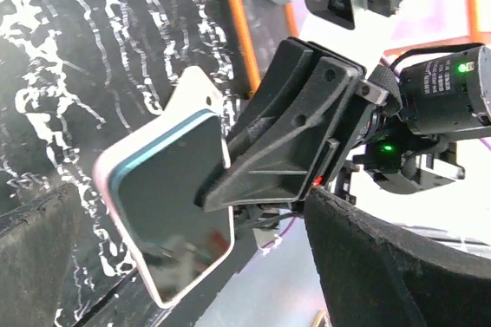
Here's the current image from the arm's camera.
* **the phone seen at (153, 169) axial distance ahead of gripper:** 1 inch
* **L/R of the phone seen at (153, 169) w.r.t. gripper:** left
